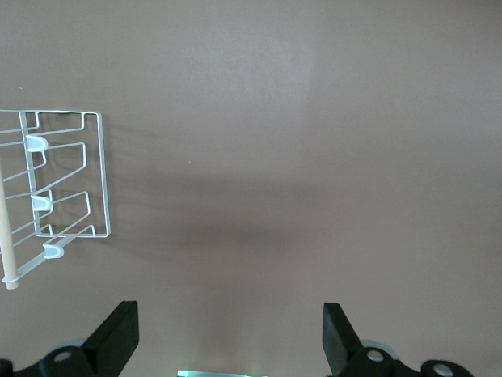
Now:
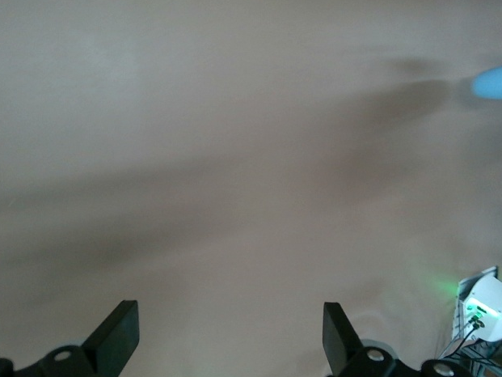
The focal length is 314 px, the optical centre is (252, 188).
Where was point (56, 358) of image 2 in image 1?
on the gripper
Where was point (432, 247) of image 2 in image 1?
out of view
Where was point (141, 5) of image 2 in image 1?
[337, 16]
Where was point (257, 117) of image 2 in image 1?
[411, 137]
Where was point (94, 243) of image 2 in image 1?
[236, 208]
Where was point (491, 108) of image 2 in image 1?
out of view
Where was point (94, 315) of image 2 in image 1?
[215, 267]
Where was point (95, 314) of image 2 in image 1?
[217, 267]
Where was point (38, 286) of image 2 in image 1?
[185, 227]
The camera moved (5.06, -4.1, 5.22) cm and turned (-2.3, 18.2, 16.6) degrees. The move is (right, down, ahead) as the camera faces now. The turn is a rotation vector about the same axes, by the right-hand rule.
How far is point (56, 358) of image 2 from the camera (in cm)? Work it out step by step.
In image 1: it moves with the camera, so can't triangulate
Estimated depth ≈ 10.5 cm
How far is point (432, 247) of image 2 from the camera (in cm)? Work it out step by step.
In image 1: out of view, so can't triangulate
Estimated depth ≈ 85.0 cm
